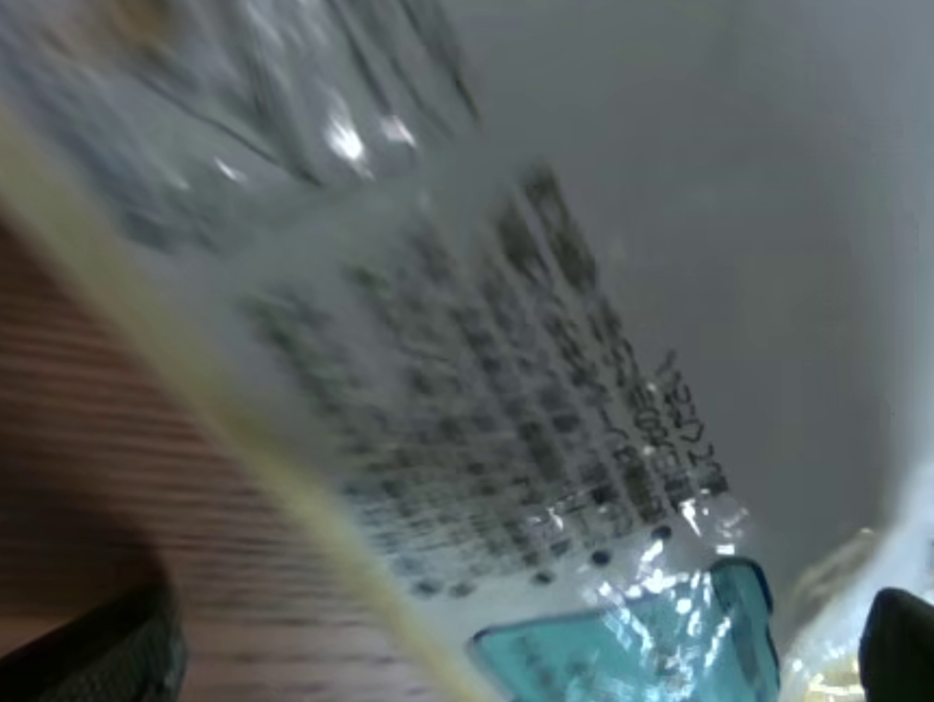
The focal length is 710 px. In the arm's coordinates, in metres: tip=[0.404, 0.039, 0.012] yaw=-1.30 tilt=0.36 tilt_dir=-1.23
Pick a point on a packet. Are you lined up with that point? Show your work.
Packet: at (659, 287)
Where the gripper would land: (475, 540)
Offset right in the picture ≈ 0.029 m
Offset up in the picture ≈ 0.039 m
Picture right, in the arm's axes = (cos(yaw), sin(yaw)) = (cos(-1.30), sin(-1.30)) = (0.267, -0.964)
Picture up, in the arm's axes = (-sin(yaw), cos(yaw)) = (0.964, 0.267)
Move = offset right × picture right + offset up × picture up = 0.029 × (0.267, -0.964) + 0.039 × (0.964, 0.267) = (0.045, -0.018) m
Target = tip + move = (0.404, 0.039) + (0.045, -0.018) = (0.449, 0.021) m
Distance to move = √(0.045² + (-0.018)²) = 0.048 m
Lined up (within 0.02 m)? 0.048 ≥ 0.02, so no
